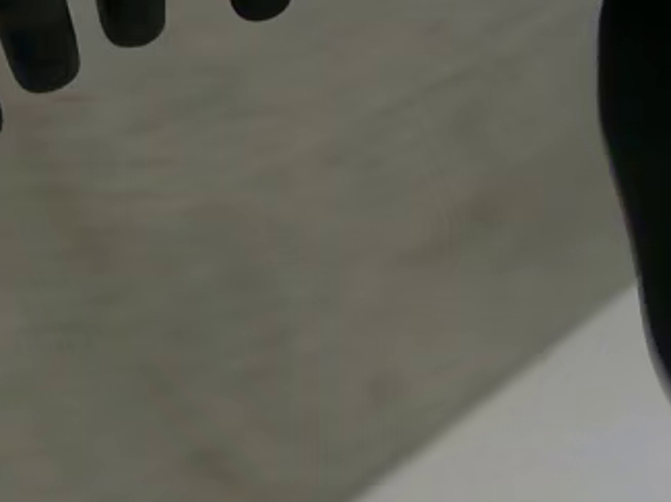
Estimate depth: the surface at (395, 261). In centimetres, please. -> 79.1
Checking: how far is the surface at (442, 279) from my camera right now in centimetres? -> 81.7
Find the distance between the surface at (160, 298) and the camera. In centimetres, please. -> 66.8
